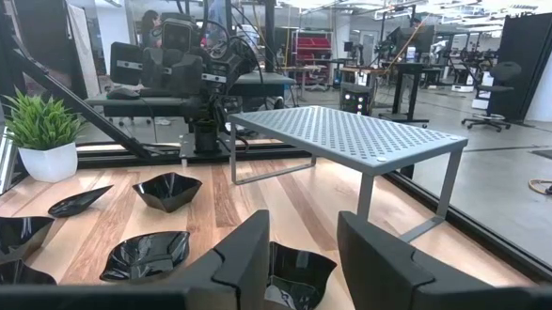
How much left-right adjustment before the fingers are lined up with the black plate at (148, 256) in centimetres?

left by 15.4 cm

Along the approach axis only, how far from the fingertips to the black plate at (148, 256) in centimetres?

18.6 cm

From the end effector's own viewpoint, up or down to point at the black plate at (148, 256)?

down

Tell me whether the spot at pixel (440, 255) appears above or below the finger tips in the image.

below

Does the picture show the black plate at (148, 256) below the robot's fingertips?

yes

